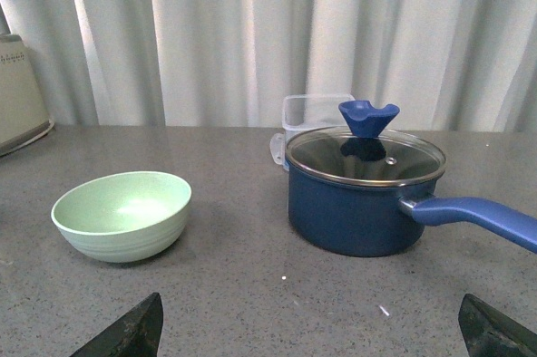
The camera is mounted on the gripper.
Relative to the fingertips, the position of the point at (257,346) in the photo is lower.
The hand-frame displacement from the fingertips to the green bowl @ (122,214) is 0.189 m to the left, 0.136 m down and 0.297 m forward.
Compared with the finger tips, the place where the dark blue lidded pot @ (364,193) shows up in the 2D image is higher.
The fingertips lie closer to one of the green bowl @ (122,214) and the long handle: the long handle.
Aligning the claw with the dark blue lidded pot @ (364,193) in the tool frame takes 0.075 m to the right and 0.075 m down.
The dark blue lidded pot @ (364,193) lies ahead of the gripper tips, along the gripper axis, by 0.228 m.
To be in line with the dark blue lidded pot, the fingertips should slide 0.075 m to the right.
